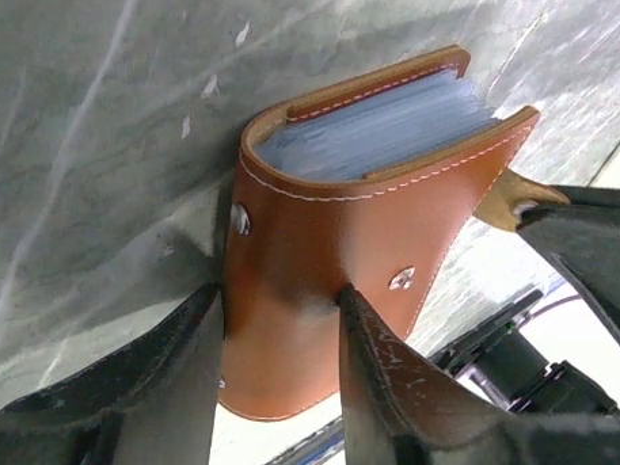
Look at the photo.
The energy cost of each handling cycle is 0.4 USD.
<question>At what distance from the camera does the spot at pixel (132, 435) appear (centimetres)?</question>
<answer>Close to 6.6 cm.</answer>
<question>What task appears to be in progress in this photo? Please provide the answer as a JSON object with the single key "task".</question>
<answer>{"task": "grasping or handling a brown card holder with a gripper"}</answer>
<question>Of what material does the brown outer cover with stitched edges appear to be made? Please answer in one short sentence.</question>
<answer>The cover appears to be made of leather or imitation leather.</answer>
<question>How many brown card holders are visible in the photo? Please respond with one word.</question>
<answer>One</answer>
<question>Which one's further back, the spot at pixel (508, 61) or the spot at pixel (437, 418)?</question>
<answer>Farther: the spot at pixel (508, 61)</answer>
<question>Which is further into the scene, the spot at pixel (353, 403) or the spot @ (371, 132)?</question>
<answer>It would be the spot @ (371, 132).</answer>
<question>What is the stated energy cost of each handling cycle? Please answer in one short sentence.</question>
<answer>The stated energy cost of each handling cycle is 0.4 USD.</answer>
